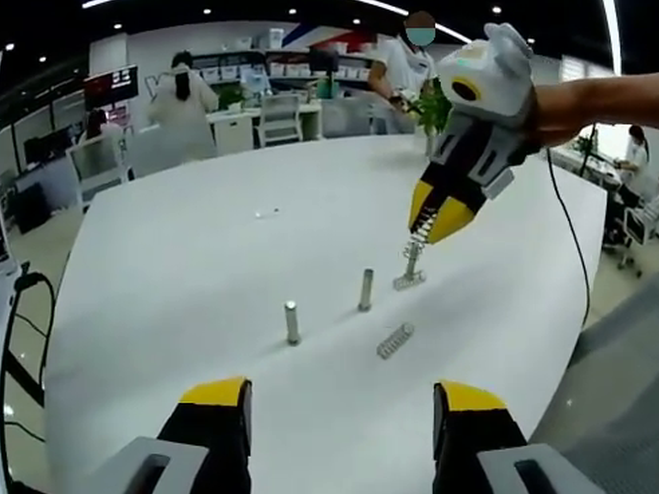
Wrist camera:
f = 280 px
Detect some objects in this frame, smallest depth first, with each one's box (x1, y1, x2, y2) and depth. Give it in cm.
1. silver metal peg: [284, 301, 300, 345]; 27.4 cm
2. silver metal peg: [359, 268, 374, 312]; 34.8 cm
3. green potted plant: [414, 82, 451, 155]; 79.3 cm
4. white office chair: [129, 125, 217, 178]; 93.4 cm
5. white office chair: [259, 94, 303, 147]; 278.9 cm
6. green potted plant: [217, 83, 244, 110]; 301.8 cm
7. gray mesh chair: [321, 98, 372, 139]; 310.5 cm
8. black computer monitor: [308, 47, 339, 74]; 358.5 cm

